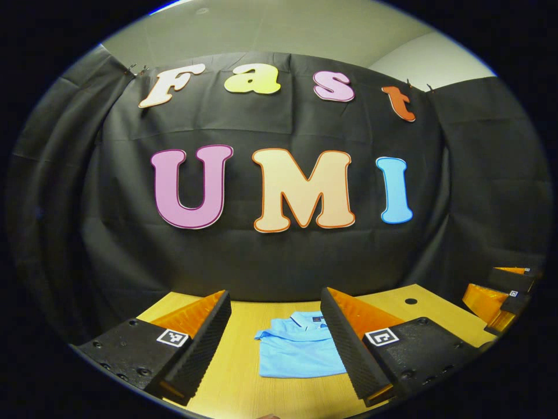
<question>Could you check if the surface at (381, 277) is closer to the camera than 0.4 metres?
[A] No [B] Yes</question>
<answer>A</answer>
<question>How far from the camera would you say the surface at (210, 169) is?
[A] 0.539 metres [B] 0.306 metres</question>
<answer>A</answer>
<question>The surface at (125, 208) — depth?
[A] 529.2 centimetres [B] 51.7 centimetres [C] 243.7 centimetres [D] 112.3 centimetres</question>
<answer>B</answer>
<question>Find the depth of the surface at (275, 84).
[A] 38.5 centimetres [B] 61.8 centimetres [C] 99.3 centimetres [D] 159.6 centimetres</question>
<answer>B</answer>
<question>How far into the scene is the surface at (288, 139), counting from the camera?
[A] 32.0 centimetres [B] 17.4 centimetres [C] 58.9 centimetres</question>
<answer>C</answer>
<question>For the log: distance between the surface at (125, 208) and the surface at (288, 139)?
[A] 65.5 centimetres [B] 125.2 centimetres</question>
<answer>A</answer>
